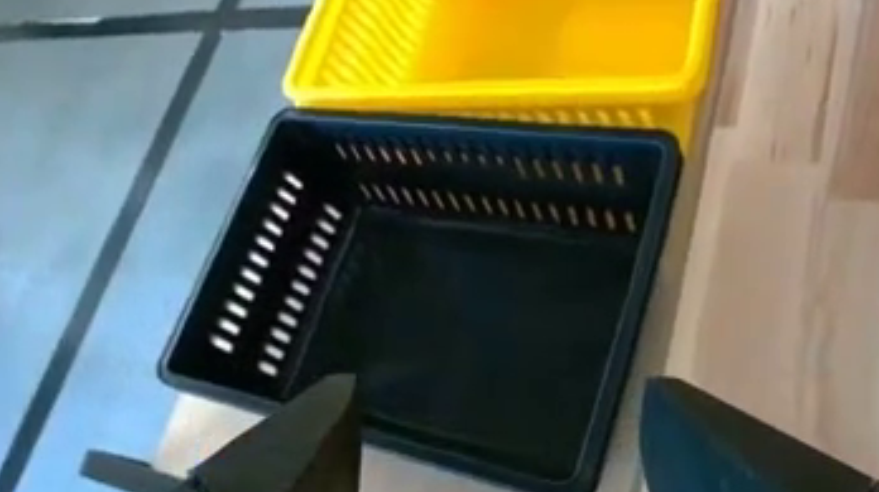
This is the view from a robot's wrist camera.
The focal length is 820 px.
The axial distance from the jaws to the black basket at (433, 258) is 20 centimeters.
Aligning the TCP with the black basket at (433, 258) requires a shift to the left.
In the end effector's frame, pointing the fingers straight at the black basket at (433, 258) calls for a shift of 1 centimeter to the left and 5 centimeters down.
